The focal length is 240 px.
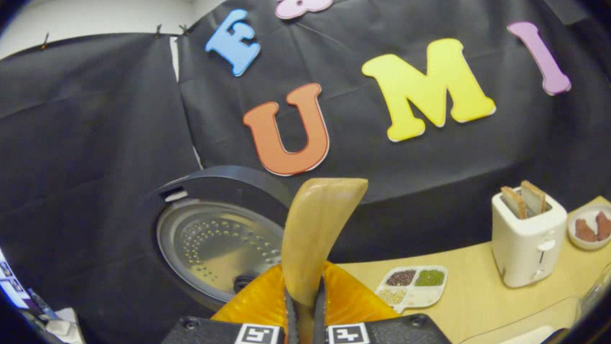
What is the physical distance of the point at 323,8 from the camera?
26.86 inches

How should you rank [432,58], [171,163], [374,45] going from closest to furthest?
[432,58] < [374,45] < [171,163]

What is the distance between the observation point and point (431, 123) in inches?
24.53

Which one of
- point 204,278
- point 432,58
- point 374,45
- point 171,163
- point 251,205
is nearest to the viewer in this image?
point 251,205

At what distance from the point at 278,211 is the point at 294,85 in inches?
27.90

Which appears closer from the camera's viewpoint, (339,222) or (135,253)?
(339,222)

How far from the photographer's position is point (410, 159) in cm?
66.2

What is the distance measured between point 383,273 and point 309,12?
3.514ft

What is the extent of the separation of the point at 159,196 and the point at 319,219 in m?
0.185

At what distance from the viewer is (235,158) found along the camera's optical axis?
85.9 cm

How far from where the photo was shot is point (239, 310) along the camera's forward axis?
0.263 ft

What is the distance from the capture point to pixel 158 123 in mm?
788

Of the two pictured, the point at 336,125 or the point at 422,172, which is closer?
the point at 422,172

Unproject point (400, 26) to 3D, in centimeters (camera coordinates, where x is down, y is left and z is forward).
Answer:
(-56.6, -33.2, 59.8)

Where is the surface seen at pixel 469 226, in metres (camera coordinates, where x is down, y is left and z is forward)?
(0.202, -0.536, 0.597)

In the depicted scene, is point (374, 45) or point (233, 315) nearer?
point (233, 315)

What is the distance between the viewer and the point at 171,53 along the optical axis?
0.871 metres

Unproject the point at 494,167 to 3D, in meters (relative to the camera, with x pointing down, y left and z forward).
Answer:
(-0.014, -0.590, 0.541)

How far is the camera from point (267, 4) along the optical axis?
30.02 inches

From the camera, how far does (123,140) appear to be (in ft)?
2.191

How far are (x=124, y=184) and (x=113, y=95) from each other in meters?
0.425

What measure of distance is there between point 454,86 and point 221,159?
0.890 m

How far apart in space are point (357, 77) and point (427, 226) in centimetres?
60.2
